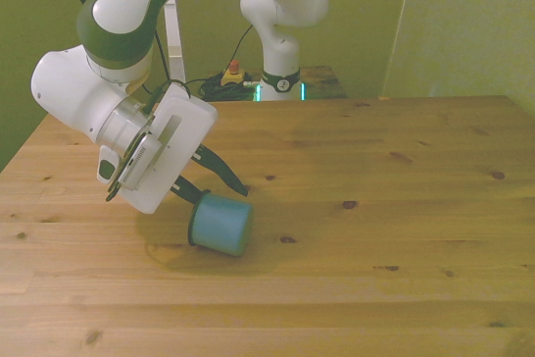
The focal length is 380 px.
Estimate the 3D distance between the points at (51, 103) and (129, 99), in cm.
10.5
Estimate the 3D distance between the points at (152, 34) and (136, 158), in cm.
17.6
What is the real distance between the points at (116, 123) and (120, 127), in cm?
0.9
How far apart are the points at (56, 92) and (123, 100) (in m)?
0.089
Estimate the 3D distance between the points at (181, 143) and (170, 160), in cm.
3.2
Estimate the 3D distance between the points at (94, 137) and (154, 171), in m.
0.097
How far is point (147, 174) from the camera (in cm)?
57.0
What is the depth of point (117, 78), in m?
0.553
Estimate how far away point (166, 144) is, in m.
0.548
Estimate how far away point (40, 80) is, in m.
0.523
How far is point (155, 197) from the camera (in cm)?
58.1
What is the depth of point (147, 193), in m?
0.581
